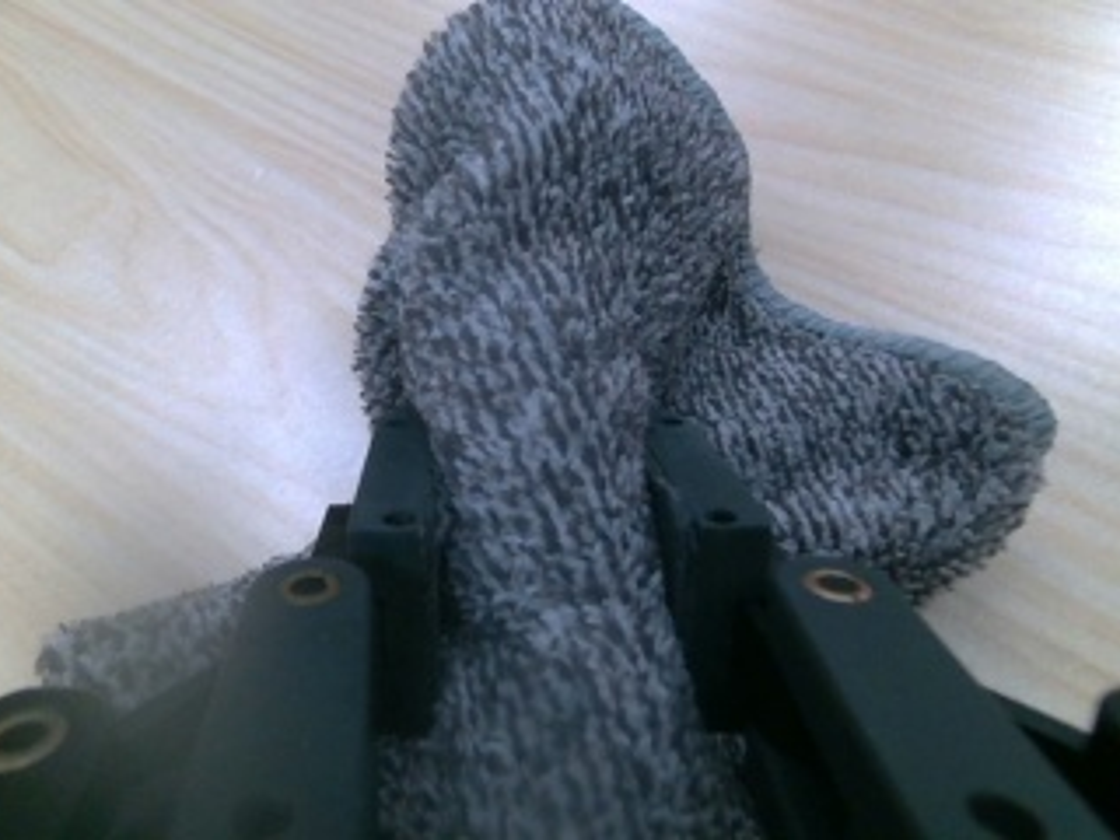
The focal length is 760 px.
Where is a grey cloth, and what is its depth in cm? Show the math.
Location: (575, 309)
Endpoints: (425, 420), (1051, 420)
Span in pixels = 1051 - 425 = 626 px
Actual span ≈ 7.5 cm
Depth = focal length * actual span / span in pixels = 760 * 7.5 / 626 = 9.1 cm
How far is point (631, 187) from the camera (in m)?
0.091
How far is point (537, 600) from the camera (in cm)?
7.6
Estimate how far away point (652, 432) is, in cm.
9.1
